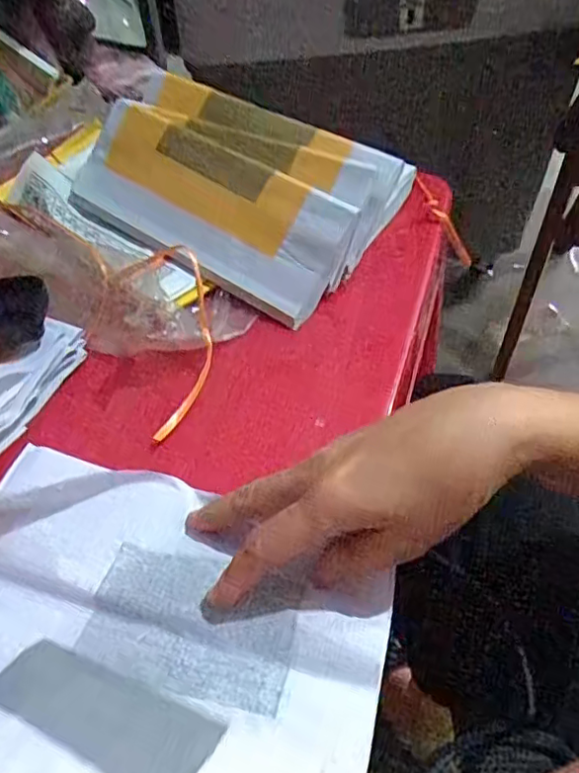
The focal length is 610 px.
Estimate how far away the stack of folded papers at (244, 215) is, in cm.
48.2
